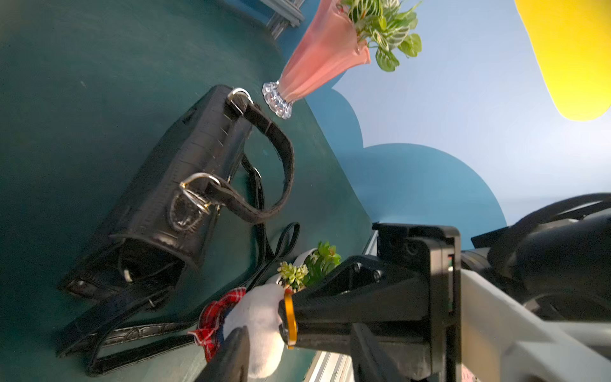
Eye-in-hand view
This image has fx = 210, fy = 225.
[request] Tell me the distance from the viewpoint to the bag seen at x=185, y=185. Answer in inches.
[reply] 5.3
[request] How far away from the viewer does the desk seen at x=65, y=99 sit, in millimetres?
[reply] 213
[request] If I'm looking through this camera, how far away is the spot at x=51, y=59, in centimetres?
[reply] 21.6
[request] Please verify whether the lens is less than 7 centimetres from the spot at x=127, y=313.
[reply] nope
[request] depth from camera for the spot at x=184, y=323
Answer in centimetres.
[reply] 22.2
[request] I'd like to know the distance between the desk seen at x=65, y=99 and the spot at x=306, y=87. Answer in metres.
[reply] 0.385
